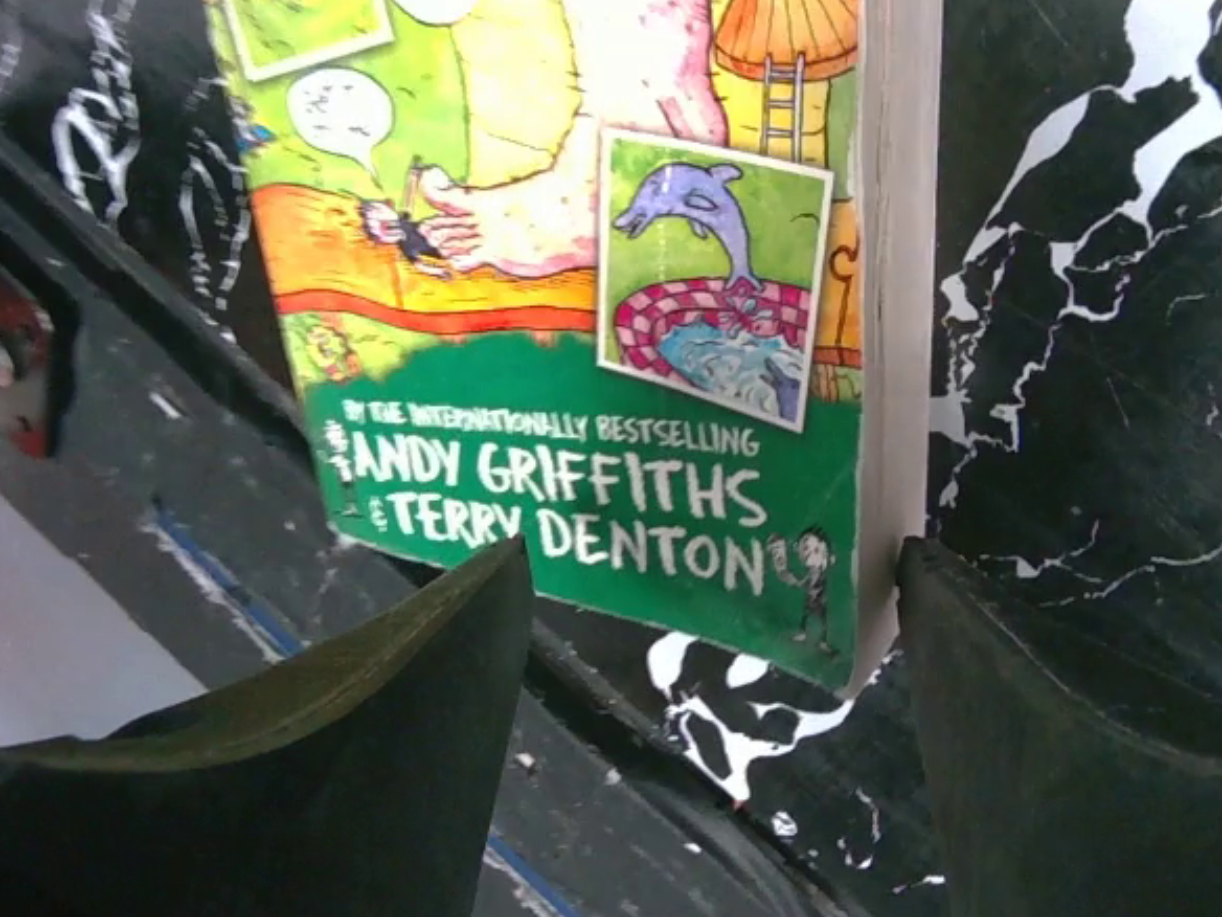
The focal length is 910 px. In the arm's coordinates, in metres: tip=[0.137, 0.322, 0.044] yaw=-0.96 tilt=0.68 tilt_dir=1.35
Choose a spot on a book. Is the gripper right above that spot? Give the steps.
Book: at (547, 105)
Spot straight below the gripper: (690, 535)
Offset right in the picture ≈ -0.023 m
Offset up in the picture ≈ 0.068 m
Picture right, in the arm's axes = (cos(yaw), sin(yaw)) = (cos(-0.96), sin(-0.96)) = (0.574, -0.819)
Picture up, in the arm's axes = (-sin(yaw), cos(yaw)) = (0.819, 0.574)
Move = offset right · picture right + offset up · picture up = -0.023 · (0.574, -0.819) + 0.068 · (0.819, 0.574) = (0.042, 0.058) m
Goal = tip + move = (0.137, 0.322) + (0.042, 0.058) = (0.179, 0.380) m
Length of the move = √(0.042² + 0.058²) = 0.072 m
Lined up (within 0.02 m)? 0.072 ≥ 0.02, so no
